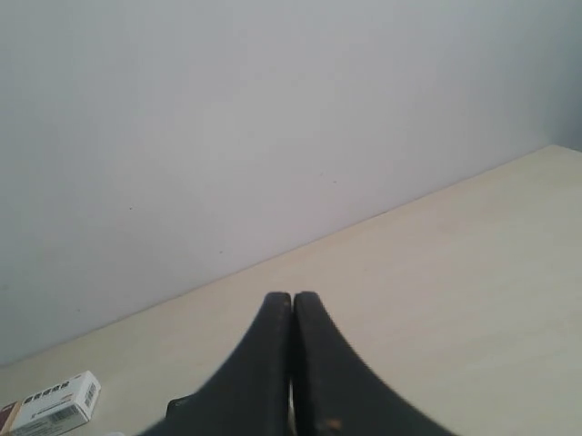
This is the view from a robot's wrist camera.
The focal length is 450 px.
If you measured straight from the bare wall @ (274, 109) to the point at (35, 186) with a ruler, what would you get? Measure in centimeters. About 33.2 centimetres, straight-line.
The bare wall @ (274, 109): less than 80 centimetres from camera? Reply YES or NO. YES
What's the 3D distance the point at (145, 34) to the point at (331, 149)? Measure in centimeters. They're about 28.1 centimetres apart.
